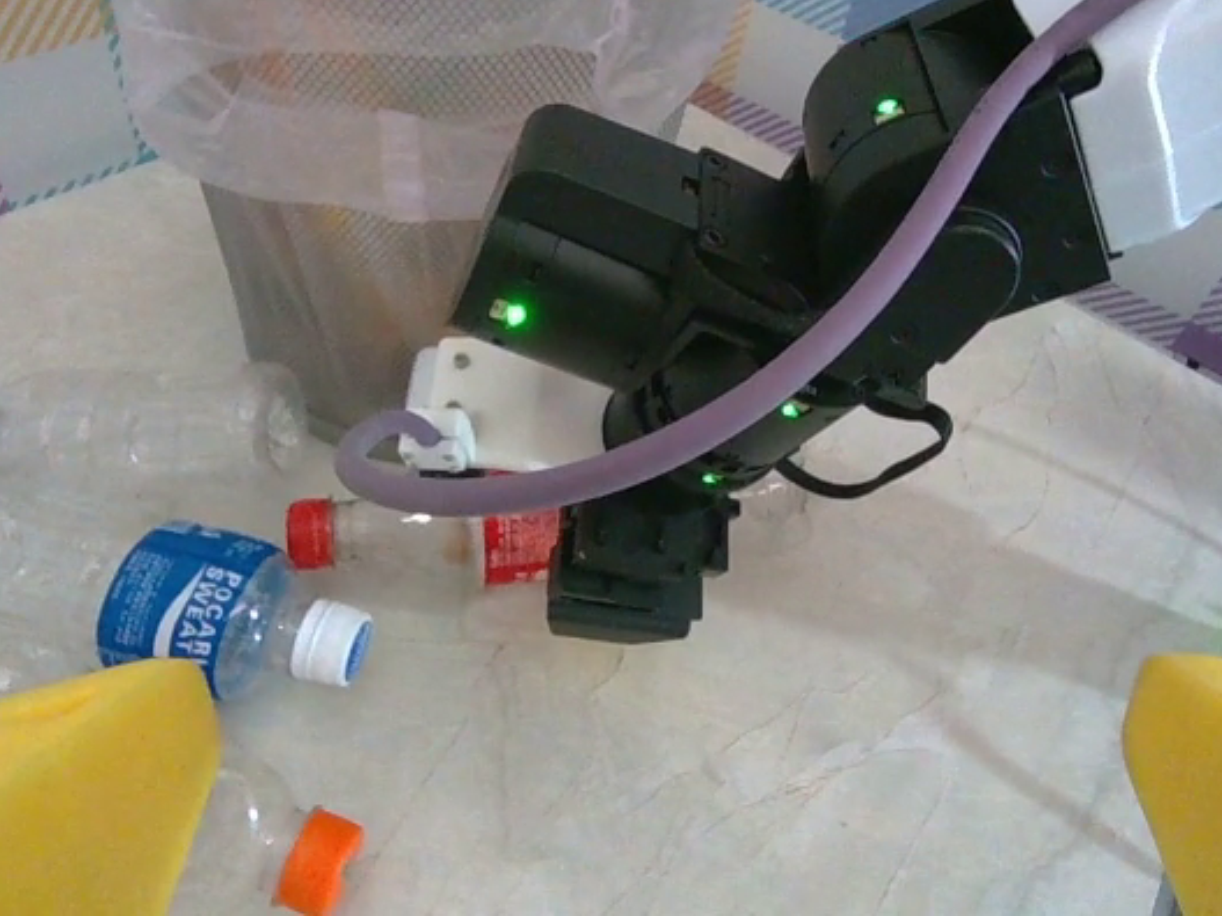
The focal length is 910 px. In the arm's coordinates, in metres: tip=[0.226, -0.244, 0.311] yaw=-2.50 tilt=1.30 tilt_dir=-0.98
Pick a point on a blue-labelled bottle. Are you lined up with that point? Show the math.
Blue-labelled bottle: at (191, 606)
Where the gripper would land if lowered straight down: below the image
Offset right in the image ≈ -0.139 m
Offset up in the image ≈ 0.145 m
Image right, in the arm's axes = (cos(yaw), sin(yaw)) = (cos(-2.50), sin(-2.50)) = (-0.801, -0.598)
Image up, in the arm's axes = (-sin(yaw), cos(yaw)) = (0.598, -0.801)
Move = offset right × image right + offset up × image up = -0.139 × (-0.801, -0.598) + 0.145 × (0.598, -0.801) = (0.198, -0.033) m
Goal = tip + move = (0.226, -0.244) + (0.198, -0.033) = (0.424, -0.277) m
Distance to move = √(0.198² + (-0.033)²) = 0.201 m
Lined up (within 0.02 m)? 0.201 ≥ 0.02, so no
